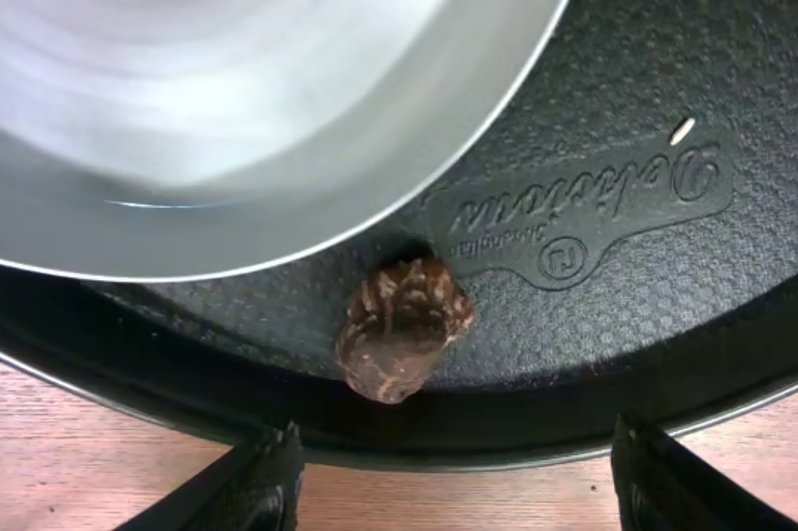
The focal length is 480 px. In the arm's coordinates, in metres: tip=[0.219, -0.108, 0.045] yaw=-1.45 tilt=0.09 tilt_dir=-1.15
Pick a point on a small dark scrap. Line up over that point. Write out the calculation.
Small dark scrap: pixel (411, 309)
Where the gripper would land: (446, 344)
Gap right in the image ≈ -0.009 m
Gap up in the image ≈ 0.008 m
Image right, in the arm's axes = (cos(yaw), sin(yaw)) = (cos(-1.45), sin(-1.45)) = (0.121, -0.993)
Image up, in the arm's axes = (-sin(yaw), cos(yaw)) = (0.993, 0.121)
Move = gap right × image right + gap up × image up = -0.009 × (0.121, -0.993) + 0.008 × (0.993, 0.121) = (0.007, 0.010) m
Goal = tip + move = (0.219, -0.108) + (0.007, 0.010) = (0.226, -0.098) m
Distance to move = √(0.007² + 0.010²) = 0.012 m
Lined up before the move (within 0.02 m)? 0.012 < 0.02, so yes
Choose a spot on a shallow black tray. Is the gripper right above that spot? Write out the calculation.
Shallow black tray: pixel (688, 272)
Where the gripper would land: (446, 344)
Gap right in the image ≈ 0.075 m
Gap up in the image ≈ 0.010 m
Image right, in the arm's axes = (cos(yaw), sin(yaw)) = (cos(-1.45), sin(-1.45)) = (0.121, -0.993)
Image up, in the arm's axes = (-sin(yaw), cos(yaw)) = (0.993, 0.121)
Move = gap right × image right + gap up × image up = 0.075 × (0.121, -0.993) + 0.010 × (0.993, 0.121) = (0.019, -0.073) m
Goal = tip + move = (0.219, -0.108) + (0.019, -0.073) = (0.238, -0.181) m
Distance to move = √(0.019² + (-0.073)²) = 0.075 m
Lined up (within 0.02 m)? 0.075 ≥ 0.02, so no
